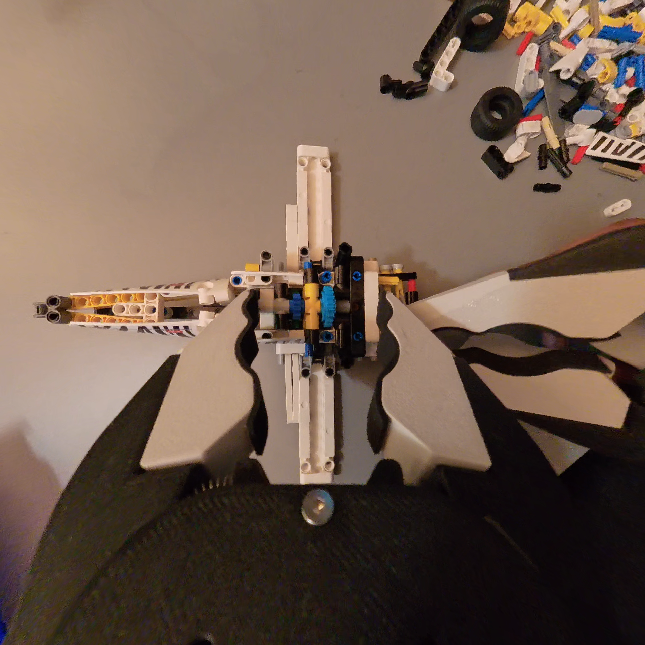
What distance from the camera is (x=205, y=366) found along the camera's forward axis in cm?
8.7

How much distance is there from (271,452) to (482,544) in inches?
6.82

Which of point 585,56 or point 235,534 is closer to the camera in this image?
point 235,534

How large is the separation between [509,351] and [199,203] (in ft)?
0.81

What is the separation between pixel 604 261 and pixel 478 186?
0.13m

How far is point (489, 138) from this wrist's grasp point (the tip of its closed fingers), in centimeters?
17.2

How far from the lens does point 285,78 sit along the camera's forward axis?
0.20 metres

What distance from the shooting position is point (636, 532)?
0.17m

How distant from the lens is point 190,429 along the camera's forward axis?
0.07 metres

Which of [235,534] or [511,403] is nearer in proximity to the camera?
[235,534]

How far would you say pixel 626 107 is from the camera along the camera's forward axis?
18.6cm

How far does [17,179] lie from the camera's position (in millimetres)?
207

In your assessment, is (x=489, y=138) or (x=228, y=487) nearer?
(x=228, y=487)

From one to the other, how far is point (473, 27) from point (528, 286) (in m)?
0.21

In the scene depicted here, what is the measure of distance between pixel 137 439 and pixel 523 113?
11.23 inches

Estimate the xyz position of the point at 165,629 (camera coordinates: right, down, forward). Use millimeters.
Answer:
(-22, 42, 37)

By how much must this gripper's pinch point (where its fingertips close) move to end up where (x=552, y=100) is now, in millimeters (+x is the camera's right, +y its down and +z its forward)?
(162, -142, 38)

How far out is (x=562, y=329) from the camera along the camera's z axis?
0.11m

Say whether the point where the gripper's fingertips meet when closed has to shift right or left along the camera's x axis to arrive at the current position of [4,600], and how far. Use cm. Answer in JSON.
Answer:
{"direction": "left", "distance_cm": 23.3}

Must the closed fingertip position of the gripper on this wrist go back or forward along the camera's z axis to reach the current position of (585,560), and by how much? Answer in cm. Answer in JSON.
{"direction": "back", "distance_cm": 10.6}

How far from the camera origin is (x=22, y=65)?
209 mm

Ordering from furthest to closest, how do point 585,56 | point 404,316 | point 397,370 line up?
point 585,56 > point 404,316 > point 397,370

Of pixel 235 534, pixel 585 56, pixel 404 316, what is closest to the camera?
pixel 235 534

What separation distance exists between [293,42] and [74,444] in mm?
341

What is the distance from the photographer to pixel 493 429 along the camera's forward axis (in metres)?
0.07

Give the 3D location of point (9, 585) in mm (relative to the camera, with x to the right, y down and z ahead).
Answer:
(-230, 193, 199)

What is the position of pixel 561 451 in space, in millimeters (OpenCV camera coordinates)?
(167, 90, 189)
